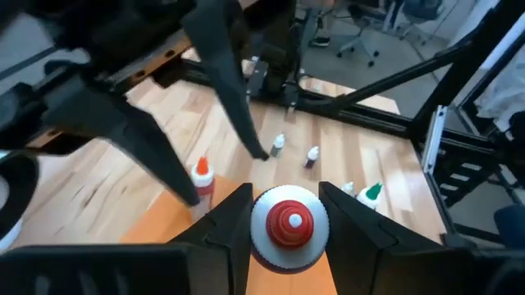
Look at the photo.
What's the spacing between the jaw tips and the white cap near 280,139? 0.392 m
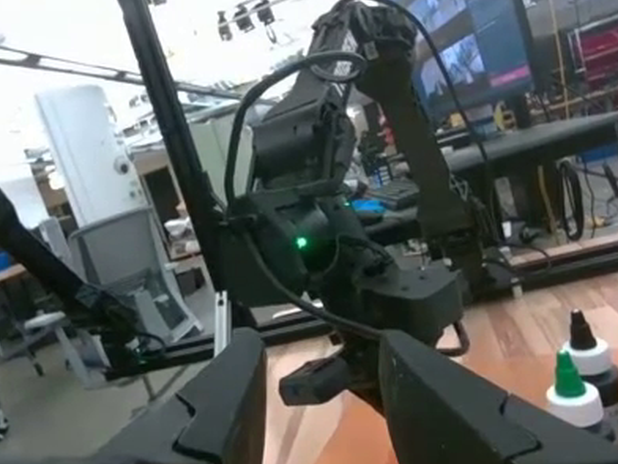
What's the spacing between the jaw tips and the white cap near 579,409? 0.237 m
